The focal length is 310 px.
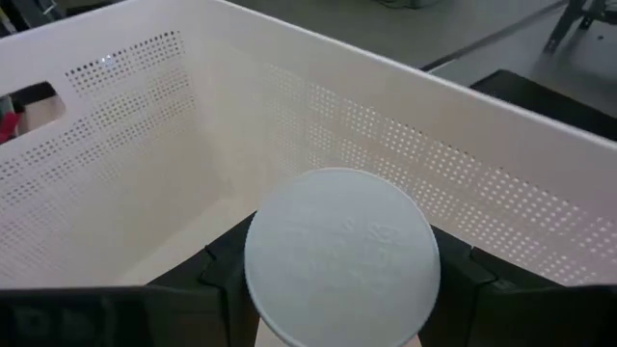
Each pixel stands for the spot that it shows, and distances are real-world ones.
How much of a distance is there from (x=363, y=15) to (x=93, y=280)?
2.355 m

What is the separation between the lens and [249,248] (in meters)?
0.074

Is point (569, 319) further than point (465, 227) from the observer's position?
No

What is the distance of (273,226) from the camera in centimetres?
7.5

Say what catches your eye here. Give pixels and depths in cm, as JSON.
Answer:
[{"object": "bin", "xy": [174, 136], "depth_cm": 27.6}, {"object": "white round cap", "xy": [342, 254], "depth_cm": 7.0}]

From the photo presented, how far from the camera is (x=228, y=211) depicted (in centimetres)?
34.8

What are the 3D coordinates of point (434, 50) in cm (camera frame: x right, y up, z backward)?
(75.2, 73.0, -185.5)

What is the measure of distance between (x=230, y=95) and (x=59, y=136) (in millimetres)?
120

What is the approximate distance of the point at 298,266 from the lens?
69mm

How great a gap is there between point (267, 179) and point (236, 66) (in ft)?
0.340

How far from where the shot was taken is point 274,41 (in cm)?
19.1

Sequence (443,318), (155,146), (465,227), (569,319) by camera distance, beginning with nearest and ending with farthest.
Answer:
(569,319), (443,318), (465,227), (155,146)

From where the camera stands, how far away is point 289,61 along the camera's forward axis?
191 mm

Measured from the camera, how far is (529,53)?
170.6 centimetres

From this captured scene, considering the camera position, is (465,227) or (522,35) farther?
(522,35)

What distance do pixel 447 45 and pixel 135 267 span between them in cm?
207.2

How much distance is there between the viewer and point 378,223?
73mm

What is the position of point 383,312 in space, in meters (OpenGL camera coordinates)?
(0.016, -0.029, -0.065)
